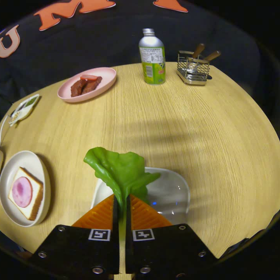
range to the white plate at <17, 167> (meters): 0.199
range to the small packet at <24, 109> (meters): 0.340
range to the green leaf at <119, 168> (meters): 0.155
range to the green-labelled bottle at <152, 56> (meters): 0.228
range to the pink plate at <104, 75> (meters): 0.382
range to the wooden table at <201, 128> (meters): 0.228
